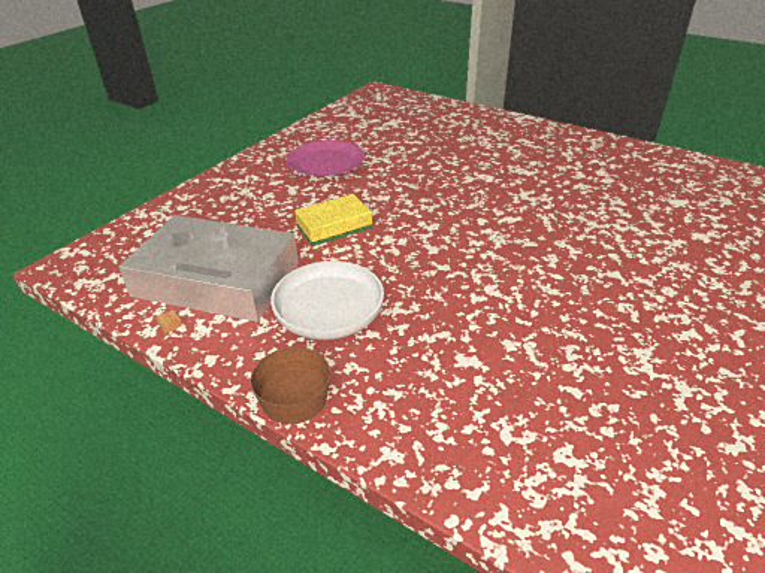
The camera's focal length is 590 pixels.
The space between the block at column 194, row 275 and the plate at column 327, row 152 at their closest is 21 centimeters.
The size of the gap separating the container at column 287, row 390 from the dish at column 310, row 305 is 4 centimeters.
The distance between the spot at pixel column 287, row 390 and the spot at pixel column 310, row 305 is 13 centimeters.
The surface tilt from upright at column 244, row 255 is 90°.
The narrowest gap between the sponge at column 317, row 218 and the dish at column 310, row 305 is 7 centimeters.
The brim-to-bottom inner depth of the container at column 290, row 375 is 3 centimeters.
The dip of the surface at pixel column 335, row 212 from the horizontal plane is 1°.
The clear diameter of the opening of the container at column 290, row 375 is 8 centimeters.
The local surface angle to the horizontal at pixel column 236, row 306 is 90°.
